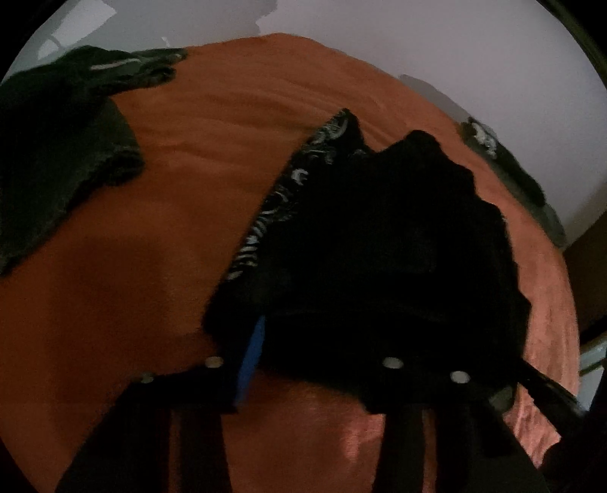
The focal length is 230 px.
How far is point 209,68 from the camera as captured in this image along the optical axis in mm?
297

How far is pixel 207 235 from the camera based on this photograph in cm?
15.2

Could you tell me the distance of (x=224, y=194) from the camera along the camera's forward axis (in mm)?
169

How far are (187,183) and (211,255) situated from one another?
65 mm

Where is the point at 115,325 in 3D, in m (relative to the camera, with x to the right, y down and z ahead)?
(-0.116, 0.043, 0.107)

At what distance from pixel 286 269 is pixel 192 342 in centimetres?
7.3

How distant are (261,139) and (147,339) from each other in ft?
0.659

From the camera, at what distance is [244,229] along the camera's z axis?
6.43 inches

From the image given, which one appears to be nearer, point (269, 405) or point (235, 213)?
point (269, 405)

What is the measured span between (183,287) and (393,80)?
0.868 metres

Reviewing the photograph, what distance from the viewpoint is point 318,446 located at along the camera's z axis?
11.0cm

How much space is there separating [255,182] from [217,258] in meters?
0.073

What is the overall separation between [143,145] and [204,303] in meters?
0.166

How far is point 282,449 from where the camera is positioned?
0.106 m

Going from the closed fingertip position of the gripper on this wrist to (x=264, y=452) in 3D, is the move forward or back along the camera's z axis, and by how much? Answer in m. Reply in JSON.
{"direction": "back", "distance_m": 0.028}

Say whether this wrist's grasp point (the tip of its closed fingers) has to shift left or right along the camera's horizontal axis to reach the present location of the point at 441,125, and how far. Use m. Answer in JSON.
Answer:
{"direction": "right", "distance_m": 0.375}

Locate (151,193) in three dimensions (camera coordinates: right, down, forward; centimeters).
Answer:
(-11.5, -4.9, 14.8)

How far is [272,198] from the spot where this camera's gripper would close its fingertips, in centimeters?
8.8

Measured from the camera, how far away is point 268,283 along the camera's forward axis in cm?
13.6

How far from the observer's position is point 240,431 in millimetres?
107

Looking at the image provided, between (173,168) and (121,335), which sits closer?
(121,335)

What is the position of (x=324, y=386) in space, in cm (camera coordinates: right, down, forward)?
(1.5, 8.0, 12.7)

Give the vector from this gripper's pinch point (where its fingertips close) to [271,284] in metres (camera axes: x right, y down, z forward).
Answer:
(-0.017, -0.018, 0.005)

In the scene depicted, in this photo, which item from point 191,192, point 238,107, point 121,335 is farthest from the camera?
point 238,107

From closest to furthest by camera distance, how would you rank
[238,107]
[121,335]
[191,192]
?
[121,335], [191,192], [238,107]

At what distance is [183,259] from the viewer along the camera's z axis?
5.50 inches

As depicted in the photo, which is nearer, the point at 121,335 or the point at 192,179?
the point at 121,335
